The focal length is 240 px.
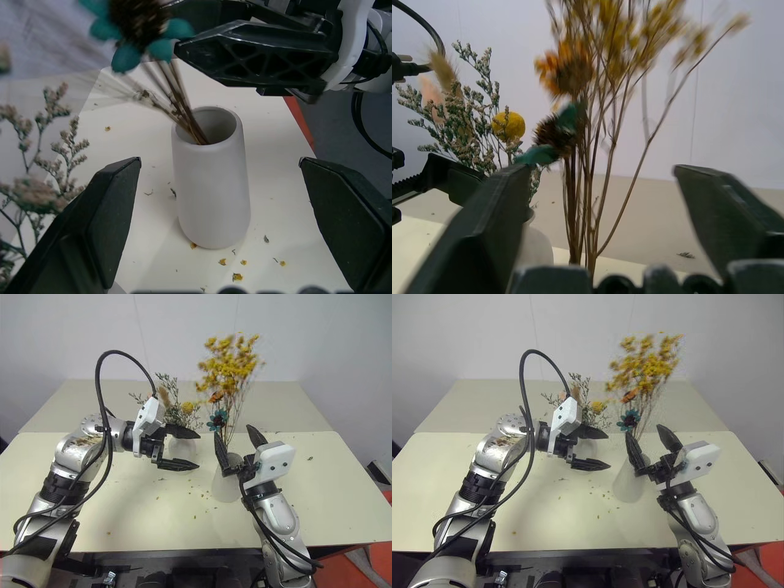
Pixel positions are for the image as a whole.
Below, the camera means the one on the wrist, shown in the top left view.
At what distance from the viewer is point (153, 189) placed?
1.059ft

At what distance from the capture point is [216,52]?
0.096 metres

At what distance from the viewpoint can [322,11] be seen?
125 mm

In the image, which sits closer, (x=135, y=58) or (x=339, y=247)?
(x=339, y=247)

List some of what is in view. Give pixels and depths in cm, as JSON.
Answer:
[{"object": "cylinder vase", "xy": [211, 178], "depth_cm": 18.9}]

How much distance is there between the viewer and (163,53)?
0.098 m

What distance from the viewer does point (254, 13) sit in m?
0.144

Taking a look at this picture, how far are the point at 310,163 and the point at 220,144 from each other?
8.6cm

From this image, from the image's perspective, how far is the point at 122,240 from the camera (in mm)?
80

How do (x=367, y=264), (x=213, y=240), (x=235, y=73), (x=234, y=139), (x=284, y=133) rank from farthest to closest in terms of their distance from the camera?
(x=284, y=133)
(x=213, y=240)
(x=234, y=139)
(x=235, y=73)
(x=367, y=264)

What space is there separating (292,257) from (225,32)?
0.232m

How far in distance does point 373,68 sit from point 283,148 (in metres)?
0.211

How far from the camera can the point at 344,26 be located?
112 millimetres

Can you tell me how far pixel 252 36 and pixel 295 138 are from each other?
0.998ft

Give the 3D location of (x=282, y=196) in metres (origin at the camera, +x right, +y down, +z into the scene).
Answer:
(0.104, 0.059, 0.293)

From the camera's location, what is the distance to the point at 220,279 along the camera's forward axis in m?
0.237

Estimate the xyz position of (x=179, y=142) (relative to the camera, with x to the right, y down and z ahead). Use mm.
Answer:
(-12, -5, 185)

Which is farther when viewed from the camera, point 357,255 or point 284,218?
point 284,218
